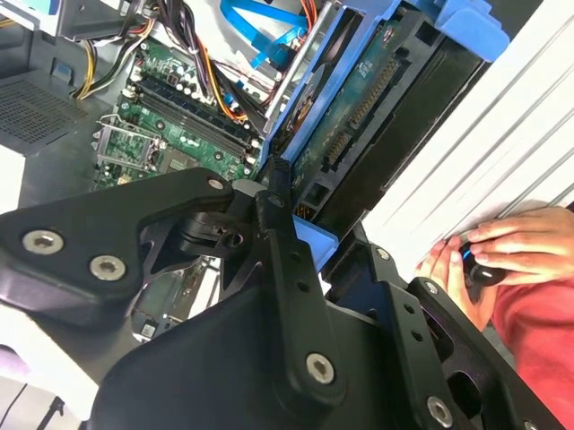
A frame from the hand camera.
Out of point (163,374) and point (179,314), which one is the farther away? Reply in plain English.
From the camera's viewpoint, the farther of point (163,374) and point (179,314) is point (179,314).

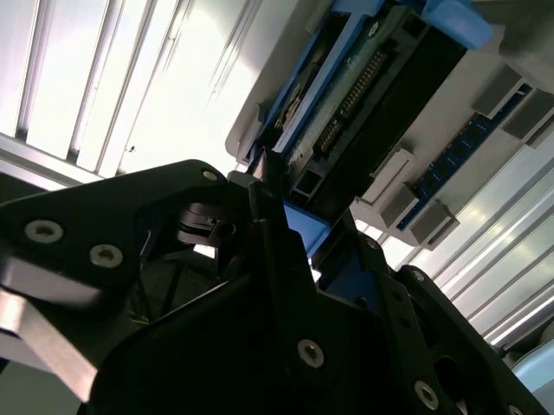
Out of point (456,169) and point (13,242), which one is the farther away? Reply in plain English.
From the camera's viewpoint, the farther of point (456,169) and point (13,242) is point (456,169).

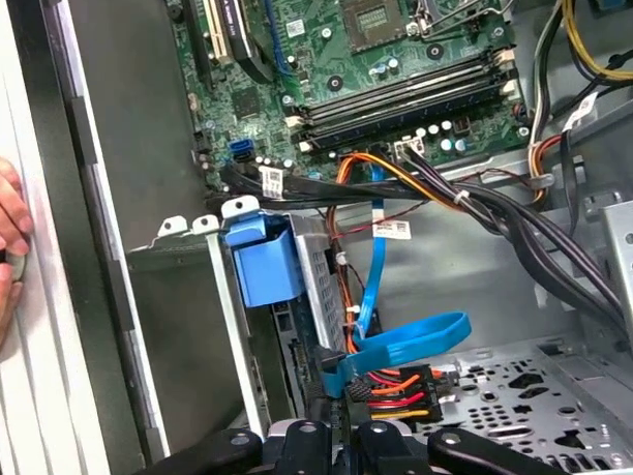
Out of point (570,278) and point (596,217), which one is the farther away? Reply in plain English.
From the camera's viewpoint, the farther of point (570,278) and point (596,217) is point (596,217).

